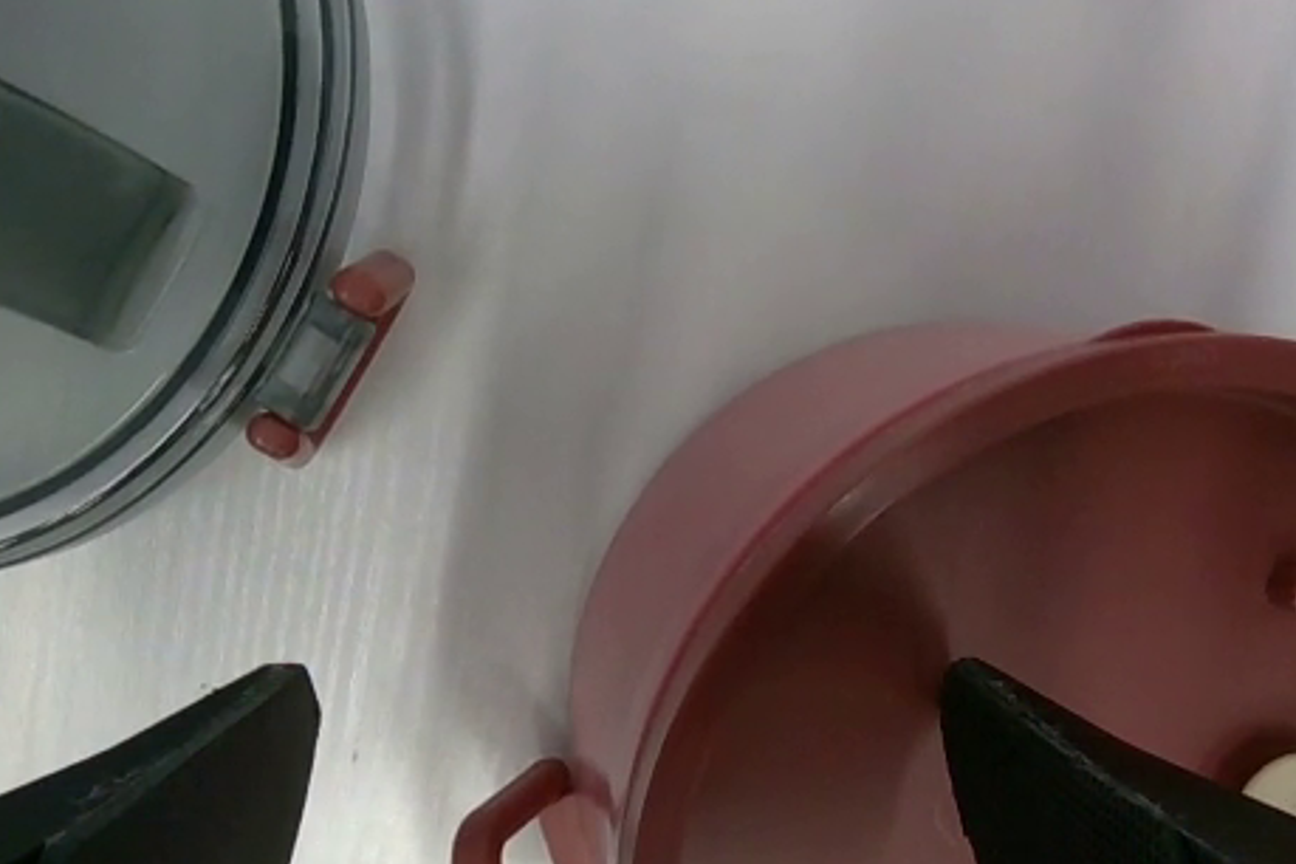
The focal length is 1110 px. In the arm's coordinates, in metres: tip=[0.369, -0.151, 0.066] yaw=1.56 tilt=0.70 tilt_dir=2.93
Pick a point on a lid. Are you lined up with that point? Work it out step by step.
Lid: pixel (21, 173)
Where the gripper would land if lowered vertically: (617, 691)
Gap right in the image ≈ -0.068 m
Gap up in the image ≈ 0.066 m
Image right, in the arm's axes = (cos(yaw), sin(yaw)) = (cos(1.56), sin(1.56)) = (0.011, 1.000)
Image up, in the arm's axes = (-sin(yaw), cos(yaw)) = (-1.000, 0.011)
Move = gap right * image right + gap up * image up = -0.068 * (0.011, 1.000) + 0.066 * (-1.000, 0.011) = (-0.067, -0.067) m
Target = tip + move = (0.369, -0.151) + (-0.067, -0.067) = (0.302, -0.218) m
Distance to move = sqrt((-0.067)^2 + (-0.067)^2) = 0.095 m
Lined up (within 0.02 m)? 0.095 >= 0.02, so no
